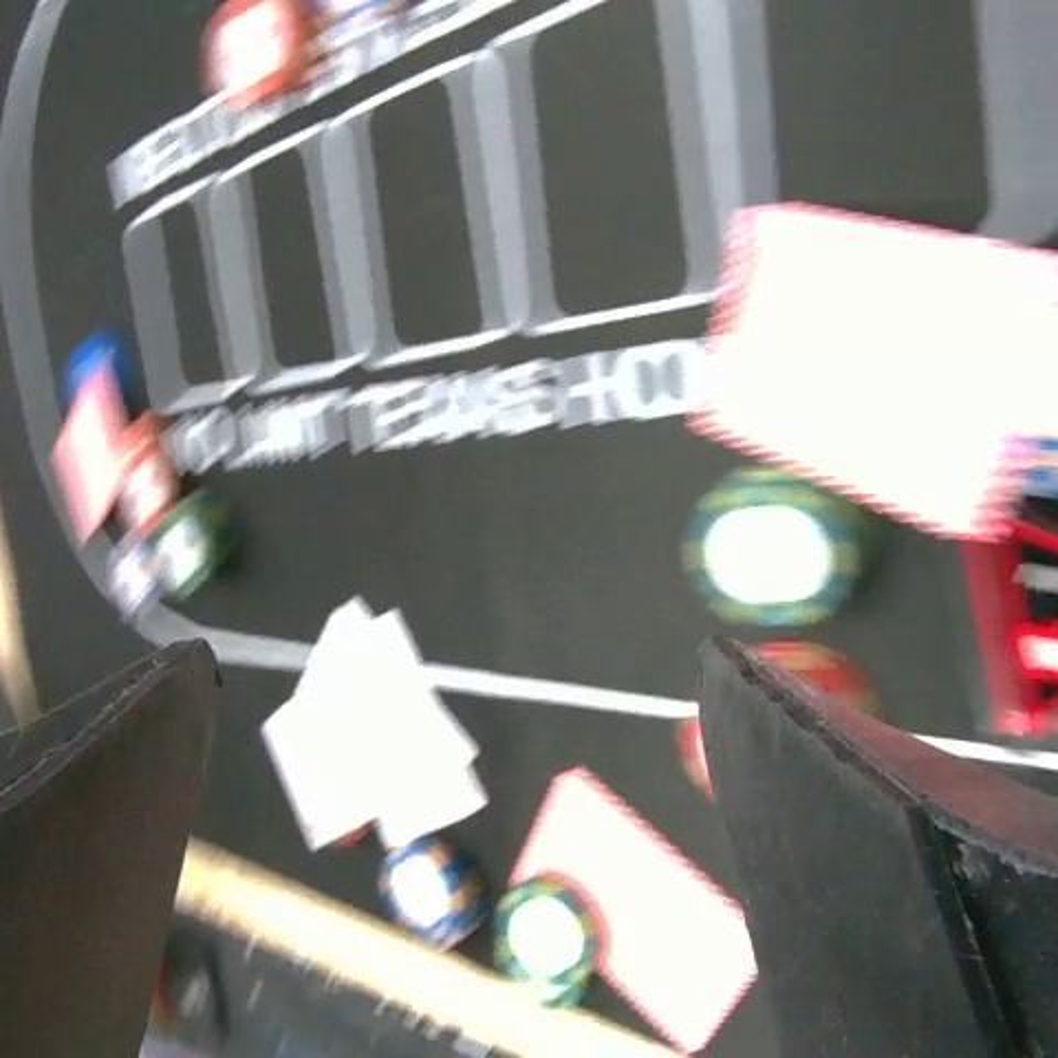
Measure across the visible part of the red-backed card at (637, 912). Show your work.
True size ≈ 9.0 cm
Endpoints: (535, 818), (735, 1002)
Apparent size = √((735 − 535)² + (1002 − 818)²) = 272 px
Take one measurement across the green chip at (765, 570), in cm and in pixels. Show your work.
True size ≈ 4.1 cm
Endpoints: (746, 622), (799, 482)
Apparent size = √((799 − 746)² + (622 − 482)²) = 150 px
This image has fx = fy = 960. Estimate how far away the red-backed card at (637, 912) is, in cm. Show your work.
Depth = focal length × true size / apparent size = 960 × 9.0 / 272 = 31.8 cm
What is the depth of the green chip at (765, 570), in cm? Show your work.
Depth = focal length × true size / apparent size = 960 × 4.1 / 150 = 26.2 cm
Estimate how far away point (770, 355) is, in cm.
25.9
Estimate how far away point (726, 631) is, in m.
0.289
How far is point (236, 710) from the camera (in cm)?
49.5
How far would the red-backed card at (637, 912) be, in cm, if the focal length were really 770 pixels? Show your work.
Depth = focal length × true size / apparent size = 770 × 9.0 / 272 = 25.5 cm
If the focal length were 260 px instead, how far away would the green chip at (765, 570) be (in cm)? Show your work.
Depth = focal length × true size / apparent size = 260 × 4.1 / 150 = 7.1 cm
